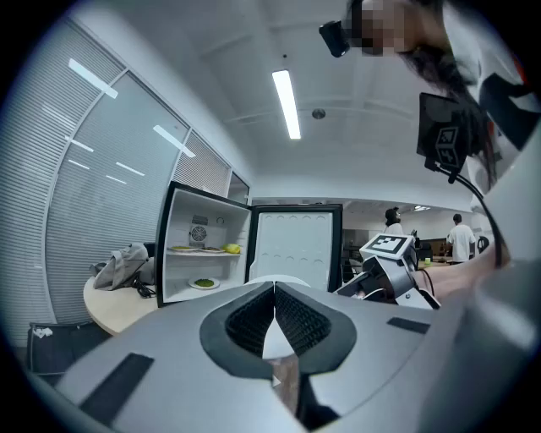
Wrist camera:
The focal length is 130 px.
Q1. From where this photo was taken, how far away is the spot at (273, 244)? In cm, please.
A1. That's 58.3 cm.

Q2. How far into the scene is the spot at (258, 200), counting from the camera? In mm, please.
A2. Roughly 3457 mm from the viewpoint.

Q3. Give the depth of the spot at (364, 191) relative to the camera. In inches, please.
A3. 98.0 in, roughly.

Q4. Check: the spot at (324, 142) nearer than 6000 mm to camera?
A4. yes

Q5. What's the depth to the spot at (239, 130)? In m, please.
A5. Depth: 2.586 m.

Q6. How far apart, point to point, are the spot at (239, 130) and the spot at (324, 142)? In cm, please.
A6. I'd say 213.2 cm.

